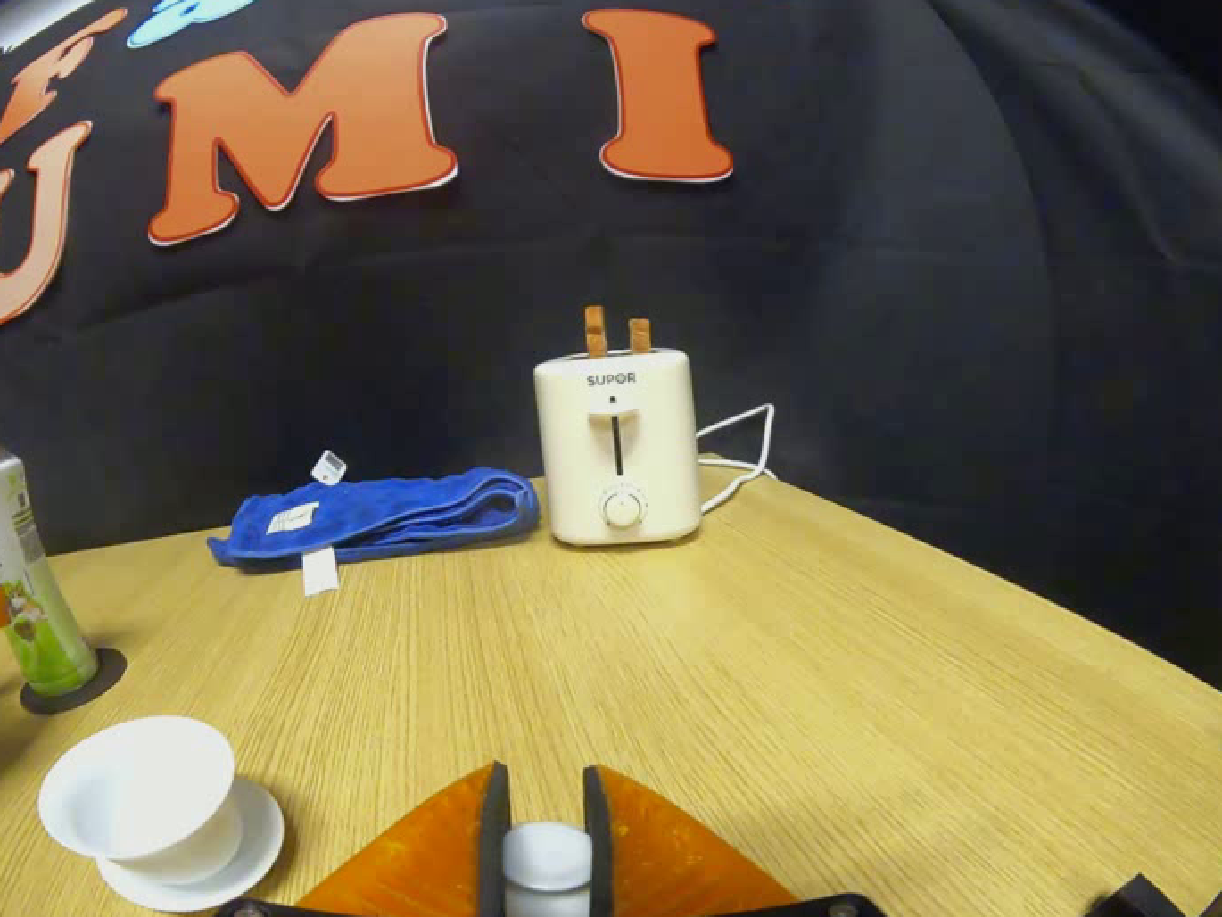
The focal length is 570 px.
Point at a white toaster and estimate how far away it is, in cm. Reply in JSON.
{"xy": [609, 398], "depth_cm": 42.4}
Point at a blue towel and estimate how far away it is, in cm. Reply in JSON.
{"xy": [402, 514], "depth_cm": 52.3}
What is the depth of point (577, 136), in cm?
51.7
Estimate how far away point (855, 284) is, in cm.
61.6
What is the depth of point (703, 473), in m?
0.656
